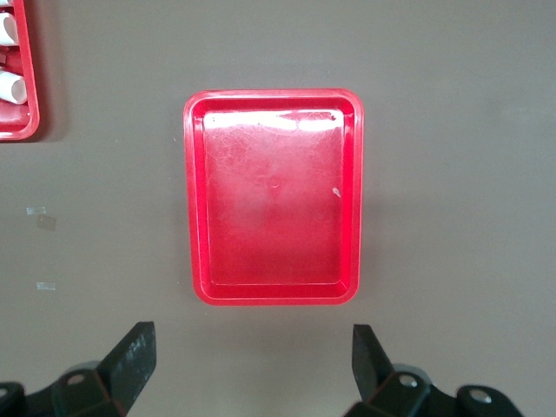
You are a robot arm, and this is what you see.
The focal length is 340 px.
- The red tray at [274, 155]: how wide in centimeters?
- Around 26.2 centimetres across.
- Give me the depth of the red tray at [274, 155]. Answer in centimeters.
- 52.8 centimetres or so.
